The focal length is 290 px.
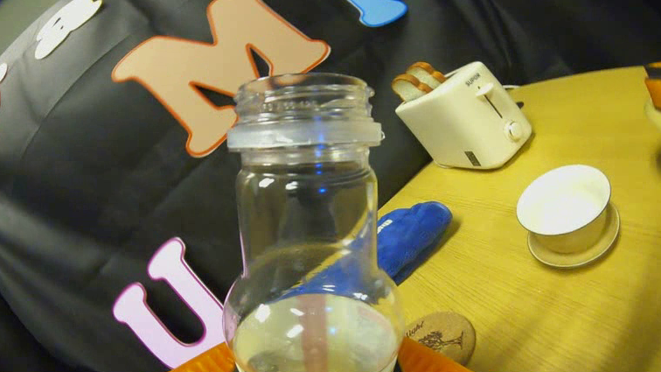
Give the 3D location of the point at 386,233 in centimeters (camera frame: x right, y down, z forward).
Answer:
(8.8, 8.2, 42.1)

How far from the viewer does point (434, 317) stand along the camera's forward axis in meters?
0.244

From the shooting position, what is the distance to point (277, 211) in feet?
0.246

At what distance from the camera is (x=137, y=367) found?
44.6cm

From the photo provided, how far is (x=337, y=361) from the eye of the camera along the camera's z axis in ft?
0.227

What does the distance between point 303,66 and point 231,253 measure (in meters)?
0.489

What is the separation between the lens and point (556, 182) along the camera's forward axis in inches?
8.51

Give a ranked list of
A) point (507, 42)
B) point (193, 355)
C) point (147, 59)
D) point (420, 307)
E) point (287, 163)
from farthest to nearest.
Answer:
point (507, 42) > point (193, 355) > point (147, 59) > point (420, 307) > point (287, 163)

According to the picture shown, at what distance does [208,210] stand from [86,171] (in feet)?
1.079

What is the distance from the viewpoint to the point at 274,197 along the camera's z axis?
0.243 ft

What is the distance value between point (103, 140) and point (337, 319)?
0.651m

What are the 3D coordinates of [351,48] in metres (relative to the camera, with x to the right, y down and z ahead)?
(0.050, -0.362, 0.578)

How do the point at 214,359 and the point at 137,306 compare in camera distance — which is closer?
the point at 214,359

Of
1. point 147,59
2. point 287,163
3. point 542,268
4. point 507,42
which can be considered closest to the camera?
point 287,163

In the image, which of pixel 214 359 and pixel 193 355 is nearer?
pixel 214 359

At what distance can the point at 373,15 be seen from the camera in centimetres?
57.4

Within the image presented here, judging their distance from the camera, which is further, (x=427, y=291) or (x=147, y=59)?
(x=147, y=59)

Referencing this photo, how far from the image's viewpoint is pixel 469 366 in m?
0.168

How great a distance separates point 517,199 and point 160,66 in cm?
67.3

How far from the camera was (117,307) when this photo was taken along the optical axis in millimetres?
489

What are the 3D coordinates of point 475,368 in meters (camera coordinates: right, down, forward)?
(0.123, 0.166, 0.162)

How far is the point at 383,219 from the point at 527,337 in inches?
15.47

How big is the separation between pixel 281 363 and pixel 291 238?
45 millimetres
